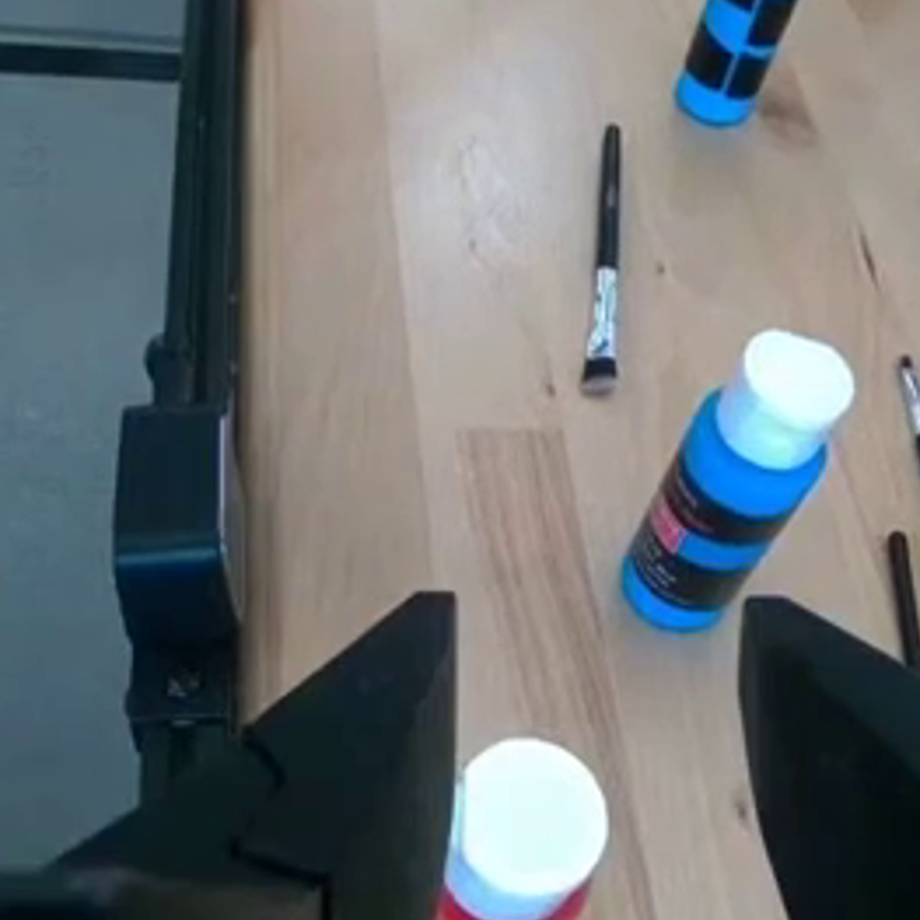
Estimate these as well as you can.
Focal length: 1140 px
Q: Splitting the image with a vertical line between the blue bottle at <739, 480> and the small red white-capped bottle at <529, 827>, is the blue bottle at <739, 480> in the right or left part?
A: Right.
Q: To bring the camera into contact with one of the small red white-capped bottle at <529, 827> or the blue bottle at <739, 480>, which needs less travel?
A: The small red white-capped bottle.
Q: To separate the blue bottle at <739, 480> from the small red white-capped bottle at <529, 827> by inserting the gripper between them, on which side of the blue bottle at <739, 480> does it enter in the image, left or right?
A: Left.
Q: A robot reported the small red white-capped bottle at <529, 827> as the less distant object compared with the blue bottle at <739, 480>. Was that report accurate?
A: Yes.
